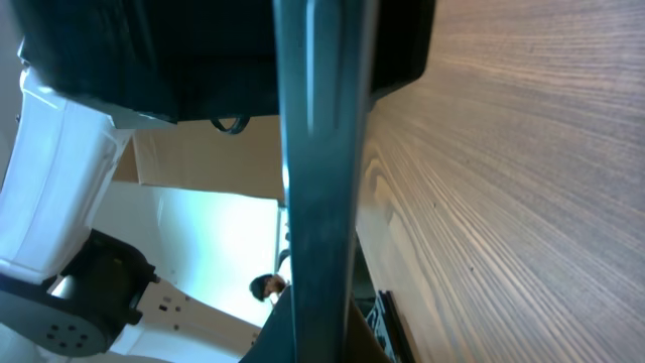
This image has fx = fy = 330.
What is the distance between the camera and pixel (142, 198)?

2784mm

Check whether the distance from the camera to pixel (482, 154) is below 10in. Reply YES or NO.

NO

